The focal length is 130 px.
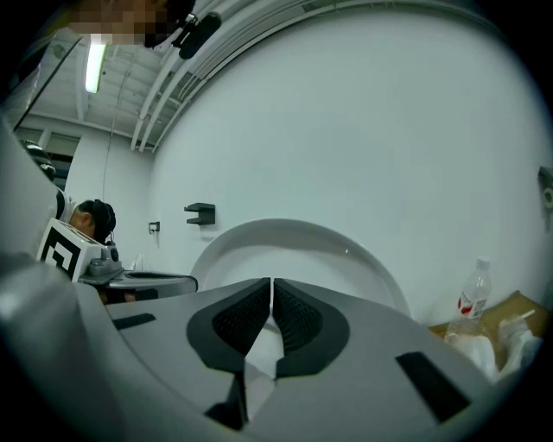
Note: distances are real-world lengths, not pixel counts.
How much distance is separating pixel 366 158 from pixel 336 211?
7.13 inches

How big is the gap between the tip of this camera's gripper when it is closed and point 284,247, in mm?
75

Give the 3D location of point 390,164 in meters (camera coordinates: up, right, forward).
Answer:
(0.142, 0.321, 0.274)

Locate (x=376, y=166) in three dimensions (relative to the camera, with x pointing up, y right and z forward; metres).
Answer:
(0.139, 0.284, 0.295)

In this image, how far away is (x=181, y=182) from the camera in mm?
923

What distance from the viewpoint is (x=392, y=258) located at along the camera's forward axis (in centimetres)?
26.0

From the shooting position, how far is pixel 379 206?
28.8 centimetres

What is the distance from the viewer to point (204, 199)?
69.3 centimetres

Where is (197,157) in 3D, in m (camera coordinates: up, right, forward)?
(0.417, -0.546, 0.804)

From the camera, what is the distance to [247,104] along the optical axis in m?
0.590

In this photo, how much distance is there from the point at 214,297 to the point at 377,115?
0.560 meters

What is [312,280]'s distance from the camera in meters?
0.152

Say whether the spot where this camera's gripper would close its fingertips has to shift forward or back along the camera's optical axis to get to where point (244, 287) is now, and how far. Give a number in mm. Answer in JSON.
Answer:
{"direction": "back", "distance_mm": 21}

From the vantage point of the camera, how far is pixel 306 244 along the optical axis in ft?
0.530

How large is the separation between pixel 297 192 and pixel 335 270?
1.012 feet

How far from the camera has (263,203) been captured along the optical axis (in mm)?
478

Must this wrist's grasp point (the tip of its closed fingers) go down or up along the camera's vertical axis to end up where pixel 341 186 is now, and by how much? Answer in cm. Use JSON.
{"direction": "up", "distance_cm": 13.7}

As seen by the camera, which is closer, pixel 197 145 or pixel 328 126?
pixel 328 126

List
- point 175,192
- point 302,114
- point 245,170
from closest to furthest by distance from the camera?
1. point 302,114
2. point 245,170
3. point 175,192

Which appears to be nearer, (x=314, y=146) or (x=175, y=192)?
(x=314, y=146)

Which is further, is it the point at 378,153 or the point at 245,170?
the point at 245,170

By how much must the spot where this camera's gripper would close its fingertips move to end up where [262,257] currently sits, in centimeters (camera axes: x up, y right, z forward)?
(-1.0, -1.1, 8.4)

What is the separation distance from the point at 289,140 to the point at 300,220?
16.16 inches

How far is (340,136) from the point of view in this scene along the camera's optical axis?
350 millimetres

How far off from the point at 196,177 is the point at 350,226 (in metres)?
0.898

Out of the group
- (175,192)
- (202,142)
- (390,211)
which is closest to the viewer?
(390,211)

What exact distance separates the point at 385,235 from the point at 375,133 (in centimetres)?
29.9
